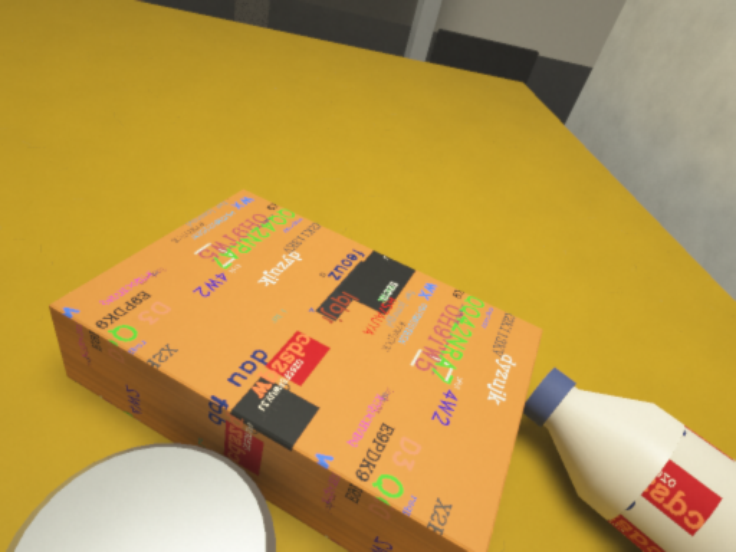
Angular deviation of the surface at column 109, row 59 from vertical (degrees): 90°
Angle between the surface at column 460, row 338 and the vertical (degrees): 90°
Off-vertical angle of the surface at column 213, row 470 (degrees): 90°
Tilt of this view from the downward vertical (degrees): 52°
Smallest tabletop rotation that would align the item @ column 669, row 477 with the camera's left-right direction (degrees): 44°
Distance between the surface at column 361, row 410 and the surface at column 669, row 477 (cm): 13cm
